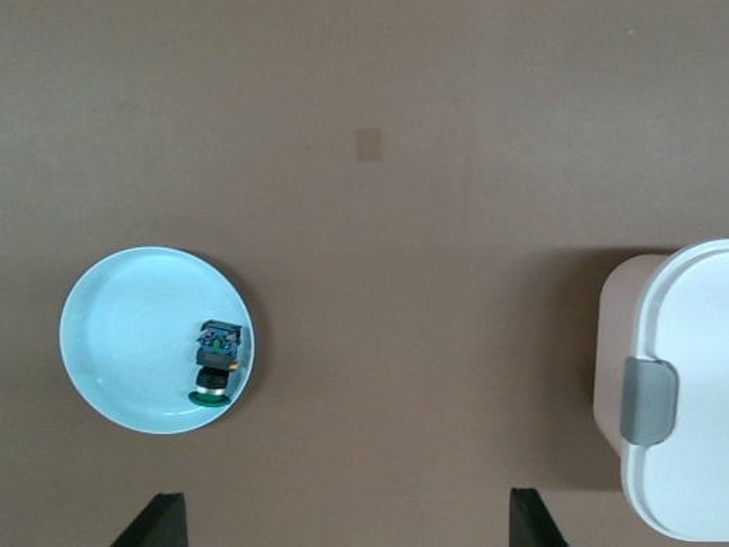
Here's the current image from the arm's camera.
From the viewpoint of this photo, the point at column 661, row 54 is 506 millimetres away.
From the viewpoint of this photo, the point at column 198, row 160 is 526 millimetres away.
From the viewpoint of this photo, the point at column 60, row 207 is 534 millimetres away.
From the viewpoint of this photo, the point at column 663, row 281 is 379 millimetres away.
From the viewpoint of this photo, the point at column 51, row 192 is 532 millimetres away.
From the viewpoint of this photo, the point at column 344, row 503 is 569 millimetres away.
In this image, the depth of the point at column 708, row 85 is roughly 509 millimetres.
